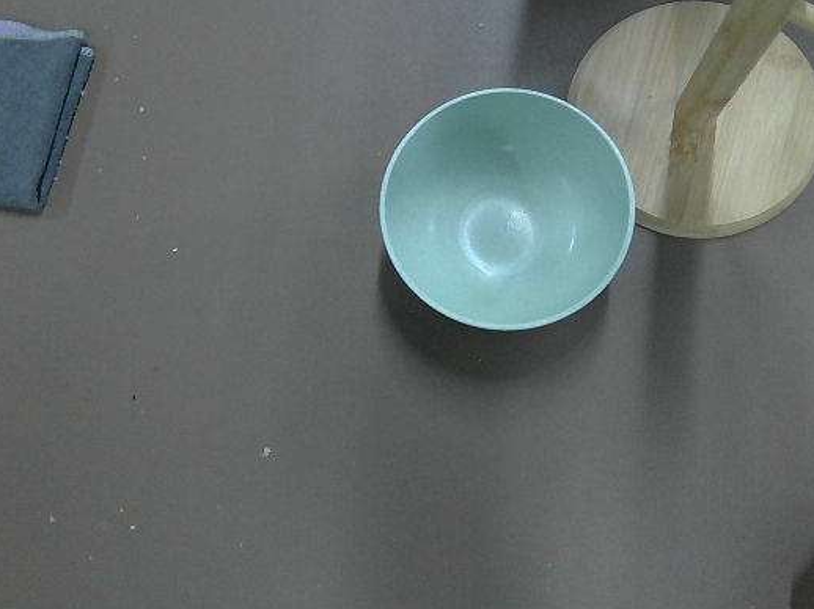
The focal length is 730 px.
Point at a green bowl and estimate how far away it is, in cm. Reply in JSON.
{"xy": [506, 196], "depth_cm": 43.6}
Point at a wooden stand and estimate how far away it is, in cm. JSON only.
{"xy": [709, 102], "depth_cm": 39.5}
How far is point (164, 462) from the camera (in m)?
0.43
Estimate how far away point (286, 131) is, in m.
0.47
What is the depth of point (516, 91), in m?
0.40
